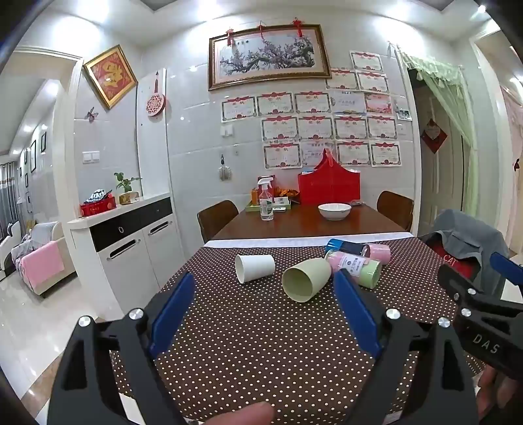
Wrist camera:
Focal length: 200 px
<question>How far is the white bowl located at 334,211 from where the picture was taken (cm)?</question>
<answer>The camera is 89 centimetres from the white bowl located at 334,211.</answer>
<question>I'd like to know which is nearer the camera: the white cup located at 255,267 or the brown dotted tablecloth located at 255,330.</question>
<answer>I'd say the brown dotted tablecloth.</answer>
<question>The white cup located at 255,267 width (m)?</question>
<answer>Around 0.06 metres, I'd say.</answer>
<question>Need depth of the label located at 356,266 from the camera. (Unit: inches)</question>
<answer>16 inches.</answer>
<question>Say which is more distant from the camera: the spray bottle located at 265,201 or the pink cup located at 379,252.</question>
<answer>The spray bottle is the farther one.</answer>
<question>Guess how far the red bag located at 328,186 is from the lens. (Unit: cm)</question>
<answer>Estimated at 124 centimetres.</answer>
